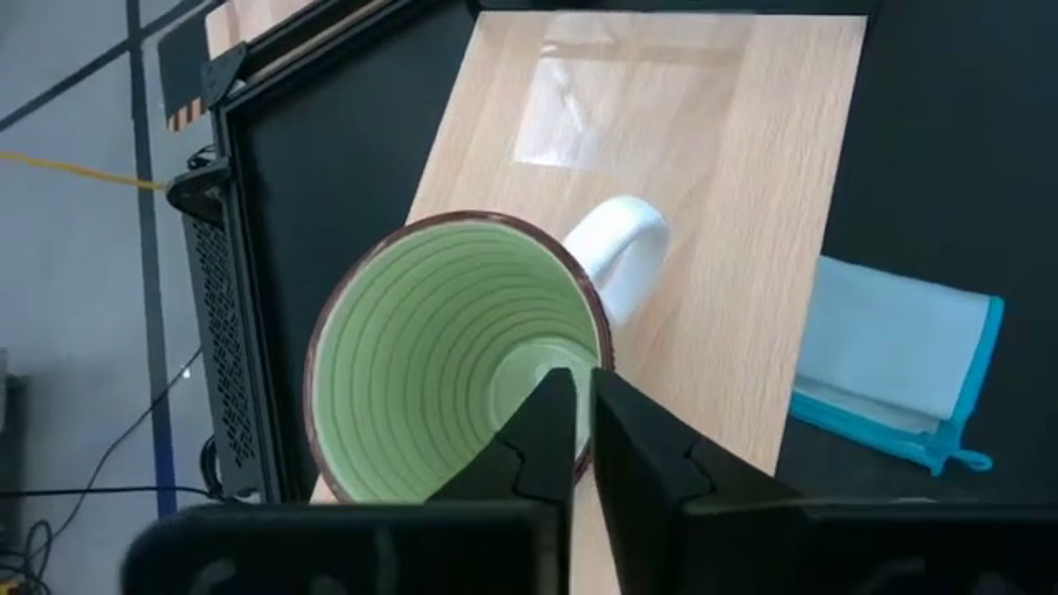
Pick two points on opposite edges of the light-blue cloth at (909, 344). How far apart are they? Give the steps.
True size ≈ 10.1 cm
Opposite edges: (884, 449), (924, 282)
Size in pixels = √((924 − 884)² + (449 − 282)²) = 172 px
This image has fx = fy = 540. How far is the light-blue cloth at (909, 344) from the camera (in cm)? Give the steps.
Distance from the camera = focal length × true size ÷ size in pixels = 540 × 10.1 ÷ 172 = 31.7 cm
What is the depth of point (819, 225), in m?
0.222
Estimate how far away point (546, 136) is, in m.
0.276
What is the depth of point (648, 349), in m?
0.230
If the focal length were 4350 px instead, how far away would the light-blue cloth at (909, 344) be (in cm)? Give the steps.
Distance from the camera = focal length × true size ÷ size in pixels = 4350 × 10.1 ÷ 172 = 255.4 cm
